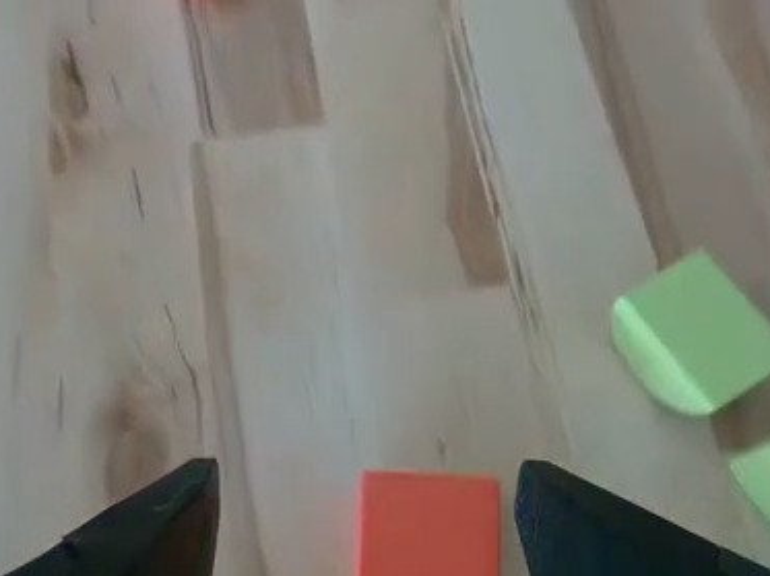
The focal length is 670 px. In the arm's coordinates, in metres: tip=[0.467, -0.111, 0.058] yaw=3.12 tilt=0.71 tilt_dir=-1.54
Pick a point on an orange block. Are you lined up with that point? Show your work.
Orange block: at (428, 537)
Going straight down, the gripper lands at: (376, 525)
Gap right in the image ≈ 0.010 m
Gap up in the image ≈ -0.003 m
Image right, in the arm's axes = (cos(yaw), sin(yaw)) = (cos(3.12), sin(3.12)) = (-1.000, 0.022)
Image up, in the arm's axes = (-sin(yaw), cos(yaw)) = (-0.022, -1.000)
Move = gap right × image right + gap up × image up = 0.010 × (-1.000, 0.022) + (-0.003) × (-0.022, -1.000) = (-0.010, 0.003) m
Goal = tip + move = (0.467, -0.111) + (-0.010, 0.003) = (0.457, -0.108) m
Distance to move = √((-0.010)² + 0.003²) = 0.010 m
Lined up (within 0.02 m)? 0.010 < 0.02, so yes
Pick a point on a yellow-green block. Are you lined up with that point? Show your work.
Yellow-green block: at (698, 341)
Going straight down, the gripper lands at: (376, 525)
Gap right in the image ≈ 0.082 m
Gap up in the image ≈ 0.046 m
Image right, in the arm's axes = (cos(yaw), sin(yaw)) = (cos(3.12), sin(3.12)) = (-1.000, 0.022)
Image up, in the arm's axes = (-sin(yaw), cos(yaw)) = (-0.022, -1.000)
Move = gap right × image right + gap up × image up = 0.082 × (-1.000, 0.022) + 0.046 × (-0.022, -1.000) = (-0.083, -0.044) m
Goal = tip + move = (0.467, -0.111) + (-0.083, -0.044) = (0.384, -0.155) m
Distance to move = √((-0.083)² + (-0.044)²) = 0.094 m
Lined up (within 0.02 m)? 0.094 ≥ 0.02, so no
